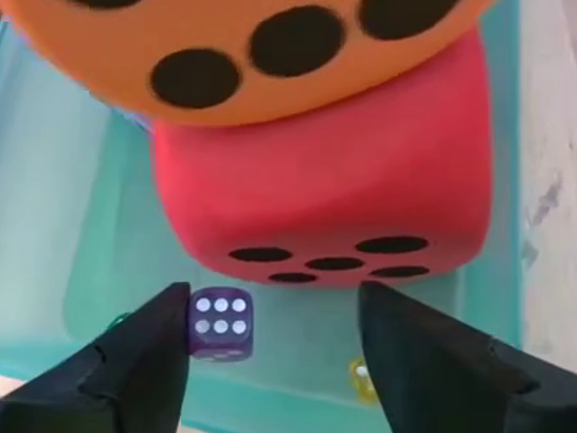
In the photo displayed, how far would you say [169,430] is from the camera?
0.268 ft

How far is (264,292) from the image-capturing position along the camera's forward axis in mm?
181

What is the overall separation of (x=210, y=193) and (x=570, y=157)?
12.9 centimetres

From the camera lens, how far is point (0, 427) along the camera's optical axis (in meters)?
0.033

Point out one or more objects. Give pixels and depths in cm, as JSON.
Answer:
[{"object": "tiny purple die", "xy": [220, 322], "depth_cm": 9.8}]

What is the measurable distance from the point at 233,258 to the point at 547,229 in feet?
0.352

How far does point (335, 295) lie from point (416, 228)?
0.076 m

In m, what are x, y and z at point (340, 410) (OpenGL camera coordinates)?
(0.017, -0.066, -0.162)

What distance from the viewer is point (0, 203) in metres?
0.236

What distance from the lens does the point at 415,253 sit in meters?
0.122

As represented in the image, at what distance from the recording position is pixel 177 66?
76 mm

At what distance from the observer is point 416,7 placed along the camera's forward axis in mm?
70

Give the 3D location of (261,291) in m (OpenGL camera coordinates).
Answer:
(-0.011, -0.029, -0.182)

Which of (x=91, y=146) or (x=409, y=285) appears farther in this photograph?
(x=91, y=146)

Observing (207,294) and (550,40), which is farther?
(550,40)

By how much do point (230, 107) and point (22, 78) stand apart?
23.6 cm

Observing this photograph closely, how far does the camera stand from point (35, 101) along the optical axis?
0.828 ft

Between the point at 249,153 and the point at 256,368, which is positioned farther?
the point at 256,368
